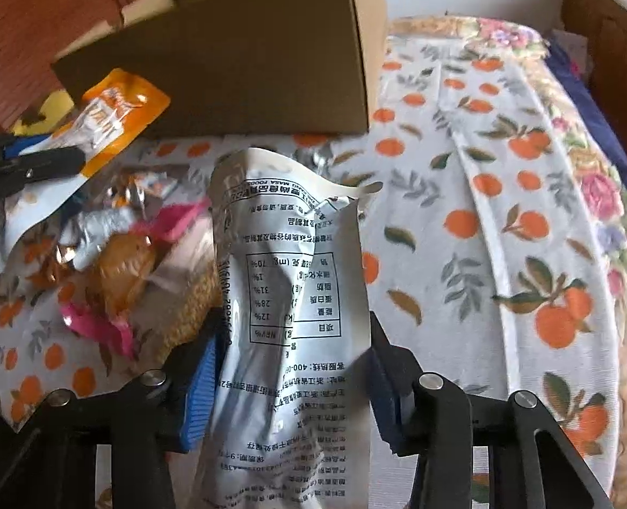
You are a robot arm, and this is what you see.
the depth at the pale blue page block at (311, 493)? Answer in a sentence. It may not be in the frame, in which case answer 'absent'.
absent
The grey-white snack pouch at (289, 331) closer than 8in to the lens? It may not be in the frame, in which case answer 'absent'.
Yes.
